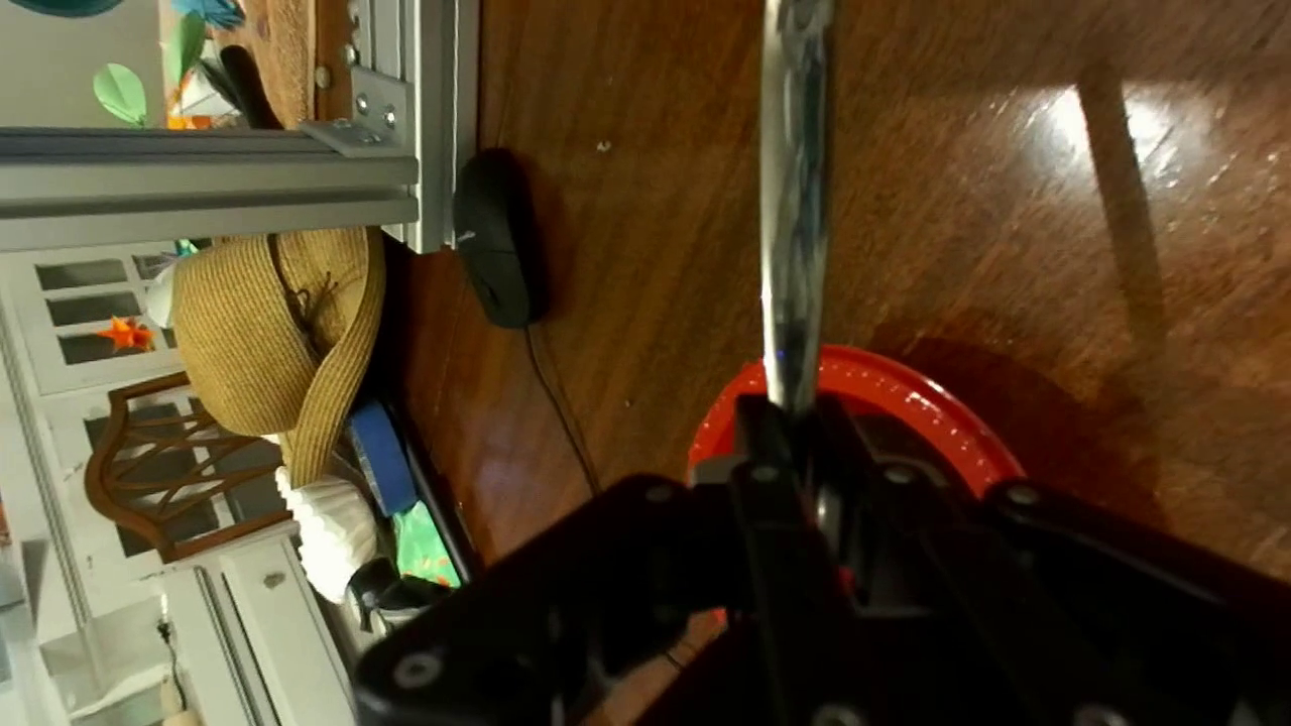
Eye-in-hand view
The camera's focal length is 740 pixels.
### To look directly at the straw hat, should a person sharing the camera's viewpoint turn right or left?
left

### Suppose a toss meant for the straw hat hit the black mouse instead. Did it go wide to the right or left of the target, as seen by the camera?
right

